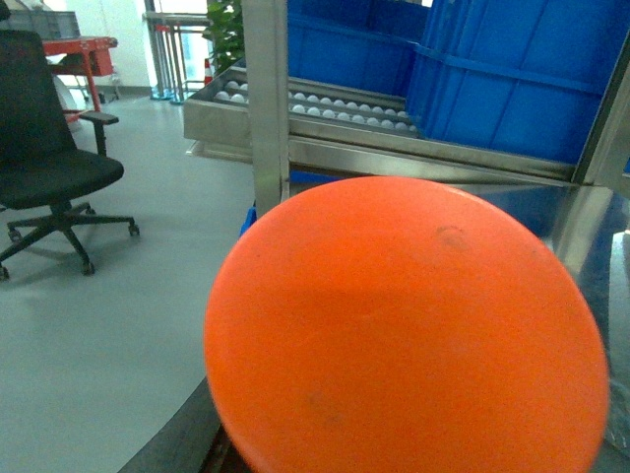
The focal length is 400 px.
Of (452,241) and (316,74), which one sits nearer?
(452,241)

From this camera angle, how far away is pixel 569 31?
2.306ft

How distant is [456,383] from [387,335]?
0.012 m

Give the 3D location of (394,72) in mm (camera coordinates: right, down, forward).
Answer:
(209, -521, 1182)

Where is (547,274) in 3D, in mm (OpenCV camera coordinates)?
(39, 5, 68)

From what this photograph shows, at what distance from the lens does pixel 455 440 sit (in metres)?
0.055

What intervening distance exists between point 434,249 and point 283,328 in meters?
0.030

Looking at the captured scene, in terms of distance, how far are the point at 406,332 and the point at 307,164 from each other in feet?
2.274

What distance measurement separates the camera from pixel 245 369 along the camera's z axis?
0.061 m

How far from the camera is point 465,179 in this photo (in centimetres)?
76.0

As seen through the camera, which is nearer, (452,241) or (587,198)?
(452,241)

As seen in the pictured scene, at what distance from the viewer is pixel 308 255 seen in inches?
2.78

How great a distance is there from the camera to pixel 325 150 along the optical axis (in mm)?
719

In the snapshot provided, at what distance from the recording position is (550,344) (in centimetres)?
6.2

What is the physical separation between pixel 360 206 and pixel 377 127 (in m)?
0.913

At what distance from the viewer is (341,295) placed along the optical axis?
0.066 m

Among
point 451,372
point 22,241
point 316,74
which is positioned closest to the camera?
point 451,372
